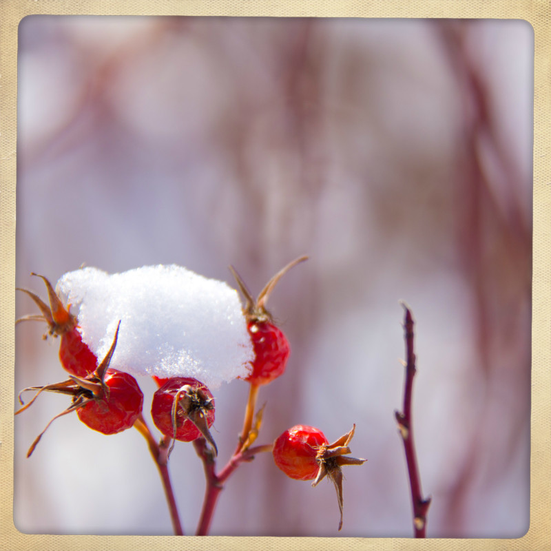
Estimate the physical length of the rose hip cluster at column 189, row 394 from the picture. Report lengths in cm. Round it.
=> 6 cm
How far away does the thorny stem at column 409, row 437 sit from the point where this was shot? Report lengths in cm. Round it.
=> 13 cm
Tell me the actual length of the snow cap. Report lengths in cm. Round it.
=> 4 cm
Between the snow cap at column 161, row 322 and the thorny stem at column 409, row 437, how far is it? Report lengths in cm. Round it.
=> 5 cm
